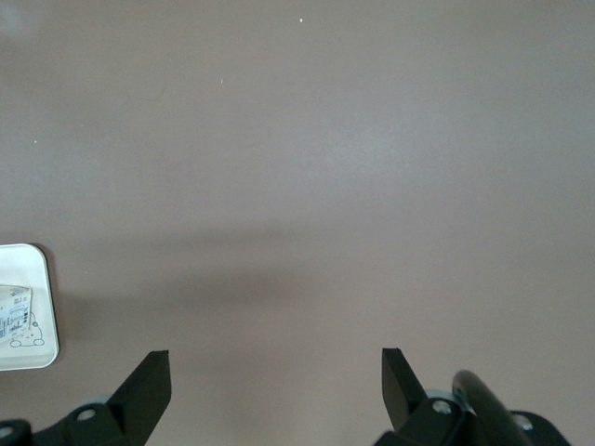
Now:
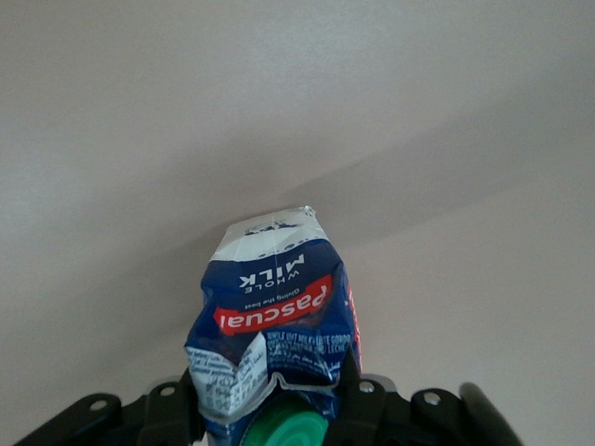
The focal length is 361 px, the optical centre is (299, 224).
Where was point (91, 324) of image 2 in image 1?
[169, 265]
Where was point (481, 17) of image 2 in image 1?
[451, 181]
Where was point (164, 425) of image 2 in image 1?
on the gripper
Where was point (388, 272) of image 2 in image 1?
[357, 305]
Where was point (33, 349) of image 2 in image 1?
[128, 267]
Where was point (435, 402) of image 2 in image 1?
on the gripper
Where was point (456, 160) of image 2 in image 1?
[418, 252]
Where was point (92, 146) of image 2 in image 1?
[225, 167]
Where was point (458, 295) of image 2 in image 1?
[396, 339]
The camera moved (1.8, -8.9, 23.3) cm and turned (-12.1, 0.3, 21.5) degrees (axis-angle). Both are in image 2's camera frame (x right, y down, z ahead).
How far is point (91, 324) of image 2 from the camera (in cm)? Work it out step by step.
Match in image 1: (169, 265)
Lens distortion: small
Without the rotation = (169, 265) rotated by (12.1, -0.3, -21.5) degrees = (179, 235)
Disparity in y = 235 − 324 = -89 px
Pixels from centre = 235 − 224 = 11 px
Depth = (focal length × move down − pixels from centre × move ahead) ÷ disparity = (361 × (-8.9) − 11 × 23.3) ÷ (-89) = (-3212.9 − 256.3) ÷ (-89) = -3469.2 ÷ (-89) = 39.0 cm
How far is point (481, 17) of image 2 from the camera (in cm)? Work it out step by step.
Match in image 1: (451, 181)
Lens distortion: small
Without the rotation = (451, 181) rotated by (12.1, -0.3, -21.5) degrees = (416, 45)
Disparity in x = 416 − 481 = -65 px
Pixels from centre = 416 − 299 = 117 px
Depth = (focal length × move right − pixels from centre × move ahead) ÷ disparity = (361 × 1.8 − 117 × 23.3) ÷ (-65) = (649.8 − 2726.1) ÷ (-65) = -2076.3 ÷ (-65) = 31.9 cm
